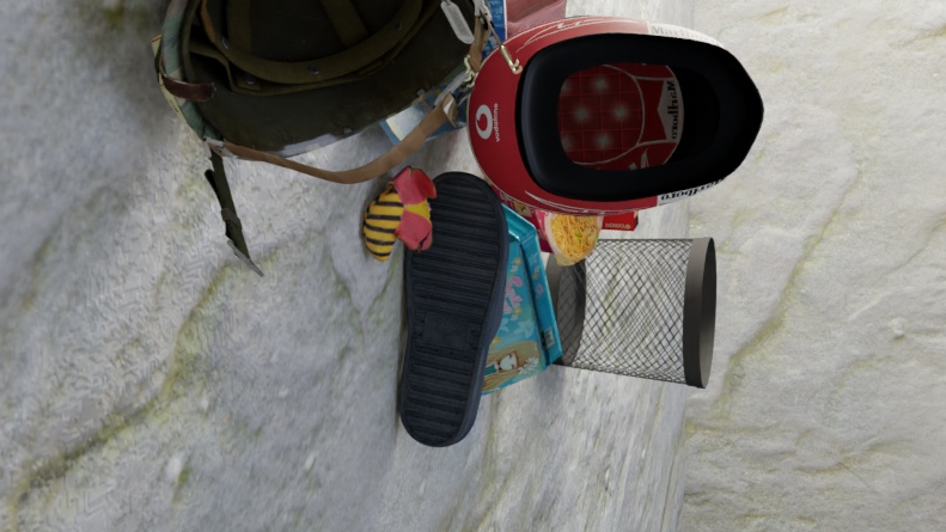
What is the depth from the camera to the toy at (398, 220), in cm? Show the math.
Edges: (408, 166), (408, 249)
Actual span parallel to the image plane ≈ 7.5 cm
Span in pixels = 249 - 166 = 83 px
Focal length ≈ 1100 px
Depth = focal length × actual span / span in pixels = 1100 × 7.5 / 83 = 99.4 cm
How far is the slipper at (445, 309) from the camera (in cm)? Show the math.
Edges: (459, 172), (445, 446)
Actual span parallel to the image plane ≈ 27.0 cm
Span in pixels = √((459 - 445)² + (446 - 172)²) = 274 px
Depth = focal length × actual span / span in pixels = 1100 × 27.0 / 274 = 108.4 cm
